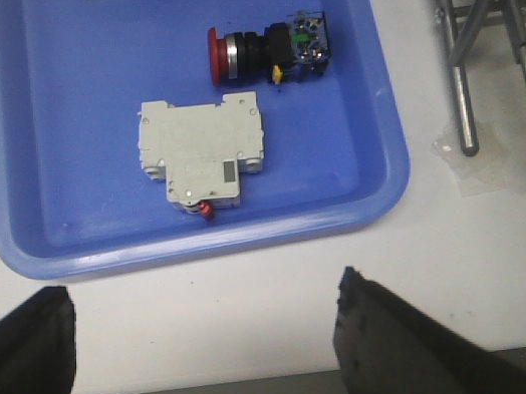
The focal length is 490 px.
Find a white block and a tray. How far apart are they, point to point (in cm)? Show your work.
White block: pixel (200, 146), depth ~ 30.4 cm
Tray: pixel (65, 103), depth ~ 35.7 cm
Gap across the image ~ 10.5 cm
Depth gap = 35.7 - 30.4 = 5.3 cm
Total distance = sqrt(gap across the image**2 + depth gap**2) = sqrt(10.5**2 + 5.3**2) = 11.8 cm
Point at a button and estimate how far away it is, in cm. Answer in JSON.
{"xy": [270, 50], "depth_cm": 31.9}
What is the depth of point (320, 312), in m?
0.314
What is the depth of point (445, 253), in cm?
31.3
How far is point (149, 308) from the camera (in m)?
0.326
